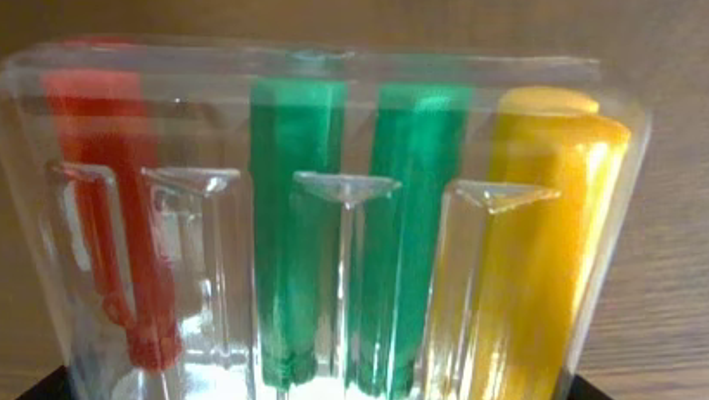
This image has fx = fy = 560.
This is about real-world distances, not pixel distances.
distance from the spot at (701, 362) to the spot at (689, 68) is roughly 9 cm
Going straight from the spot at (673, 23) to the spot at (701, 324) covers 9 cm.
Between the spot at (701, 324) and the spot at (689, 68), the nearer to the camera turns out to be the spot at (689, 68).
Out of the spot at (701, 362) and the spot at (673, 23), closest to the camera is the spot at (673, 23).
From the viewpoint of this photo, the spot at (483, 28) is 16 cm away.
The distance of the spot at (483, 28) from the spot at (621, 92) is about 4 cm.
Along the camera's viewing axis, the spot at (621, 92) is 16 cm out.
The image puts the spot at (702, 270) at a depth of 17 cm.
